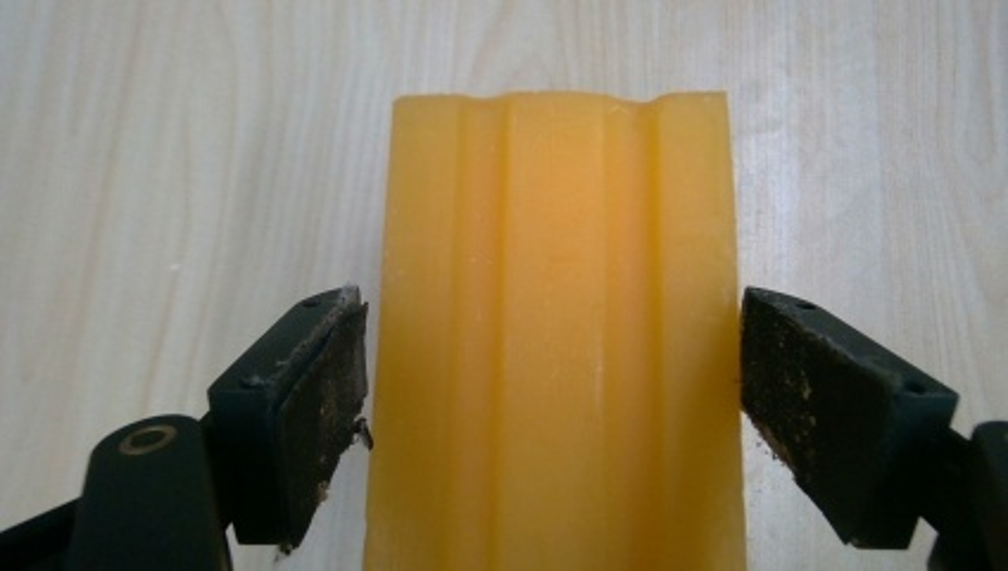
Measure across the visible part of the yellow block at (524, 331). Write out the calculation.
True size ≈ 6.3 cm
Edges: (381, 331), (738, 331)
Size in pixels = 738 − 381 = 357 px
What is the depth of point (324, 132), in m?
0.208
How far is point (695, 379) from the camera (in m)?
0.100
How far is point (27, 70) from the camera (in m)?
0.222
